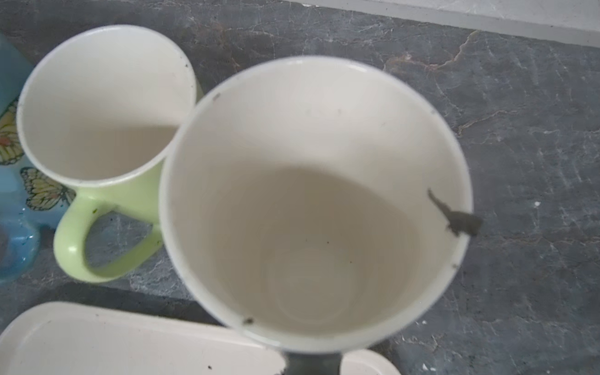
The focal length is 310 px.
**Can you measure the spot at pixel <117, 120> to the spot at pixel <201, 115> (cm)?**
Roughly 13 centimetres.

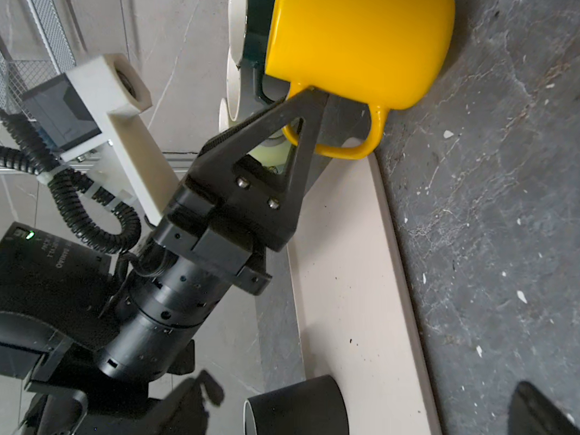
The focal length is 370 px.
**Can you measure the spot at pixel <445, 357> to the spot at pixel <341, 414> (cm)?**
Roughly 20 centimetres.

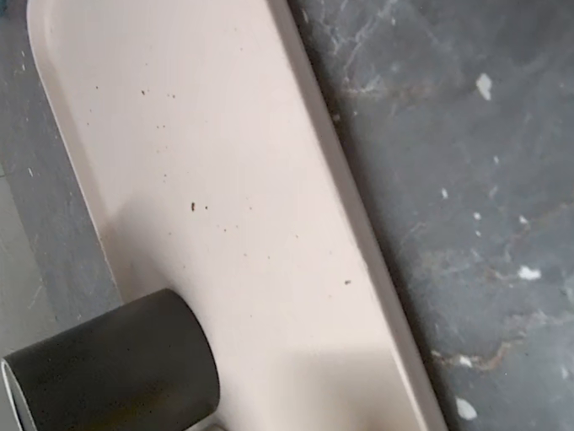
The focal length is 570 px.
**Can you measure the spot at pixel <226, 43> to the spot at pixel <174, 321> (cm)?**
Roughly 17 centimetres.

